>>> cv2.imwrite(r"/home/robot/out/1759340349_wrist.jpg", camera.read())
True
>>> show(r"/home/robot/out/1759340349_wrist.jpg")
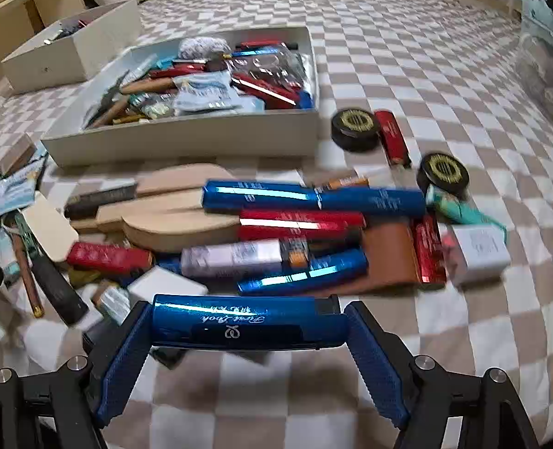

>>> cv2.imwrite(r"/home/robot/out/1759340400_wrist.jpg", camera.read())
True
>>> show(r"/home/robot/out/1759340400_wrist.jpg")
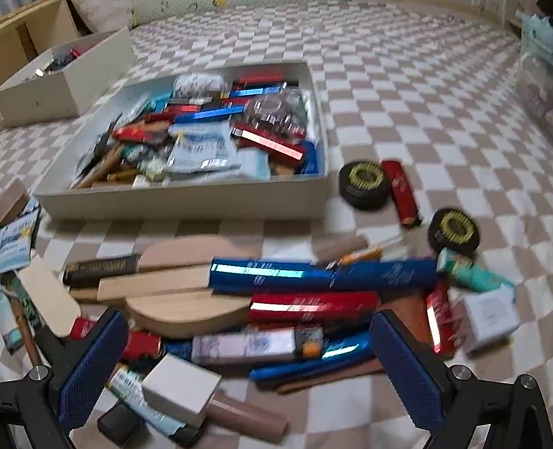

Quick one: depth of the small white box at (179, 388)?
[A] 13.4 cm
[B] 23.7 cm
A
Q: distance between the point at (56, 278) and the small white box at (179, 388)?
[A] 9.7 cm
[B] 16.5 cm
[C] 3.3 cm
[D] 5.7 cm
B
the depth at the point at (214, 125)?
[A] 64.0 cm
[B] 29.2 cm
B
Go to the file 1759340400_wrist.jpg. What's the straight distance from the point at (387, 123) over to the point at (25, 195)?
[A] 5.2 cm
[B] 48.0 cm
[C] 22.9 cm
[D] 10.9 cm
B
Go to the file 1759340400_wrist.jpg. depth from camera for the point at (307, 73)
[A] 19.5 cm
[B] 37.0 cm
B
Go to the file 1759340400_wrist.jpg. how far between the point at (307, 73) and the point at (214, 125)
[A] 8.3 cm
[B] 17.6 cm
B
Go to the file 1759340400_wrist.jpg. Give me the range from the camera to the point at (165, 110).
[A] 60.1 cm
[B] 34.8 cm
B
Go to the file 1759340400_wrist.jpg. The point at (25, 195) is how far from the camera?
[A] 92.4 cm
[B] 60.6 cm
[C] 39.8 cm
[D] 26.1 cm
D
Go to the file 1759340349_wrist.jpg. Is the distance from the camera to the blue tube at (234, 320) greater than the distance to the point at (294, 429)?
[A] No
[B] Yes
A
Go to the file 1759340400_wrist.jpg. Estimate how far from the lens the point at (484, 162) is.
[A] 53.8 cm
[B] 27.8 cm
B
